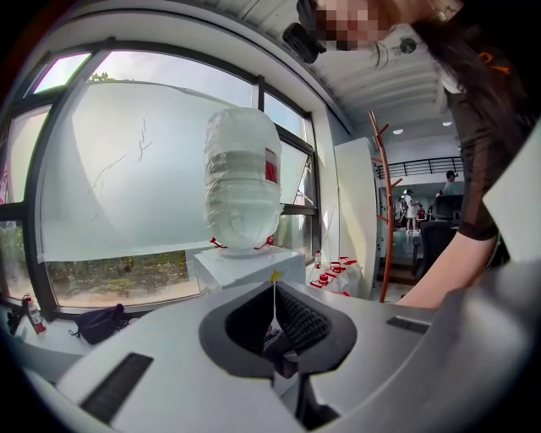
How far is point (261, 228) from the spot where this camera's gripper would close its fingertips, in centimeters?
25.3

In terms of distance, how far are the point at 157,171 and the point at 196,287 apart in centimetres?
86.4

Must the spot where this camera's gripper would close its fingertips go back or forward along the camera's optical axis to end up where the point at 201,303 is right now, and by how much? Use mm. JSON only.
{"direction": "back", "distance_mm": 42}

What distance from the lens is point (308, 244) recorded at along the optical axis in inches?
66.97

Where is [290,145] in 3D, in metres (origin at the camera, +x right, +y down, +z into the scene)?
(0.218, -0.854, 1.387)

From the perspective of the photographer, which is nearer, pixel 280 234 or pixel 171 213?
pixel 171 213

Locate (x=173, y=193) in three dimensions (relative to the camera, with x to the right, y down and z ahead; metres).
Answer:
(-0.626, -0.159, 0.693)

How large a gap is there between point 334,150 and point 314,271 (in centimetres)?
143.9

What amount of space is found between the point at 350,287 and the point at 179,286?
1.49m

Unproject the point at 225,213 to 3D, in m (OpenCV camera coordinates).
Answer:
(-0.118, -0.012, 0.312)

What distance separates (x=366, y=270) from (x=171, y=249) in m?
1.78

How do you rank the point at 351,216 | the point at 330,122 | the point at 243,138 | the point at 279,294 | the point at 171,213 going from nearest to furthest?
the point at 279,294
the point at 243,138
the point at 171,213
the point at 351,216
the point at 330,122

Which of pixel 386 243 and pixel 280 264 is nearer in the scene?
pixel 280 264

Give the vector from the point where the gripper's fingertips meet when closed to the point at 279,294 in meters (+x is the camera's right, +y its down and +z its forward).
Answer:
(-0.002, 0.009, -0.015)

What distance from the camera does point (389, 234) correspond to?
64.7cm

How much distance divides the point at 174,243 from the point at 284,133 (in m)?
1.43

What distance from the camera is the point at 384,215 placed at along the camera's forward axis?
1.53 metres

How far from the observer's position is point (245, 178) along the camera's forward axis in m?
0.32

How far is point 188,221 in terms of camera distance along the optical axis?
2.494 feet

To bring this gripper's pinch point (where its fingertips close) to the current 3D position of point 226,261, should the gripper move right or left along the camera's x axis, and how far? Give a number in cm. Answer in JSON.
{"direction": "left", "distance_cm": 13.3}

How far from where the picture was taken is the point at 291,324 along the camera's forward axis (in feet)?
0.26

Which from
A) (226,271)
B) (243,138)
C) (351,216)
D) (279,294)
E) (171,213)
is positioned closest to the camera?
(279,294)

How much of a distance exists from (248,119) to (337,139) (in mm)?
1803

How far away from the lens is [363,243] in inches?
47.43

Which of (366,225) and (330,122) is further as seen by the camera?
(330,122)

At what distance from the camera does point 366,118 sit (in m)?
1.77

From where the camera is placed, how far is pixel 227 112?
1.038 feet
